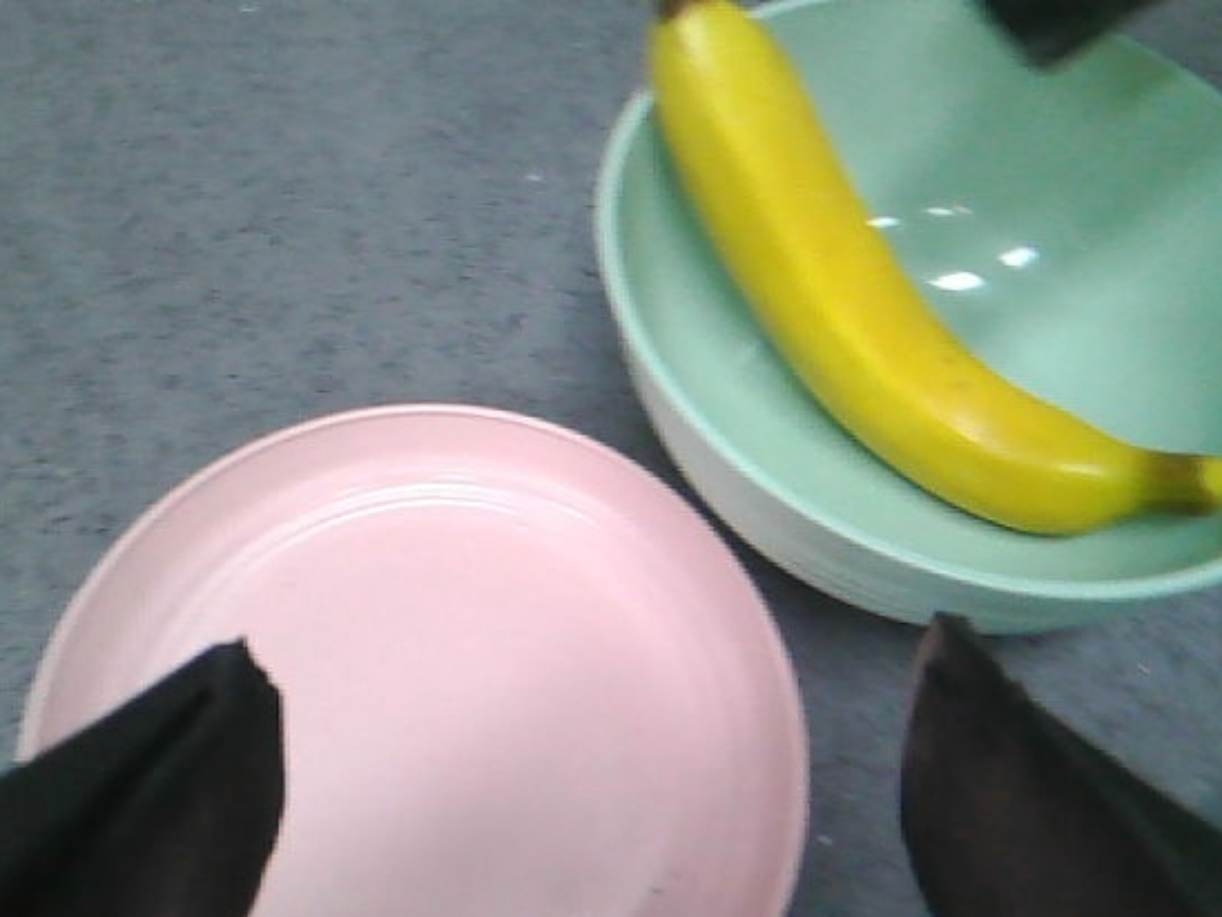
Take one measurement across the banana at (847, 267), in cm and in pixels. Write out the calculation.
True size: about 17.0 cm
Opposite edges: (654, 87), (1115, 518)
Size in pixels = sqrt((1115 - 654)^2 + (518 - 87)^2) = 631 px
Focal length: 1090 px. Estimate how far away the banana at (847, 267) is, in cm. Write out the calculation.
Depth = focal length * true size / size in pixels = 1090 * 17.0 / 631 = 29.4 cm
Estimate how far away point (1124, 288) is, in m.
0.340
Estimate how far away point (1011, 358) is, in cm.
35.7
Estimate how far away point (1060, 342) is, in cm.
35.2
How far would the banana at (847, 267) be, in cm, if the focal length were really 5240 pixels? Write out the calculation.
Depth = focal length * true size / size in pixels = 5240 * 17.0 / 631 = 141.2 cm
